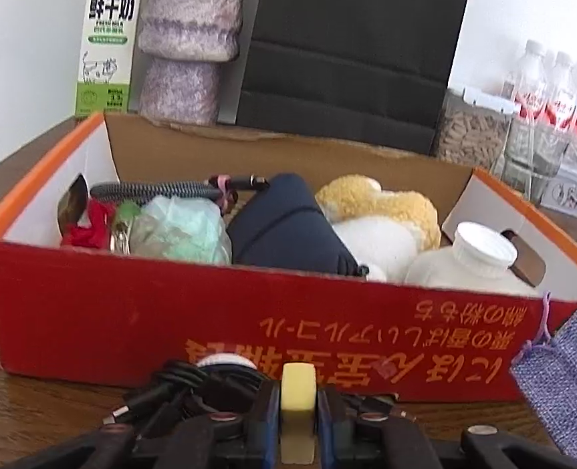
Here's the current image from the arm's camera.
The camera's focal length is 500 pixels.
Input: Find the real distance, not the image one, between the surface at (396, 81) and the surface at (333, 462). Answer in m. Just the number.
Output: 0.576
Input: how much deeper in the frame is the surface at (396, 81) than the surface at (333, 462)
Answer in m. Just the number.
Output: 0.510
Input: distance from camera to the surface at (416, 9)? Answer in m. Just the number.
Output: 0.562
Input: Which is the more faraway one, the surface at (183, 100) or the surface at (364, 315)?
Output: surface at (183, 100)
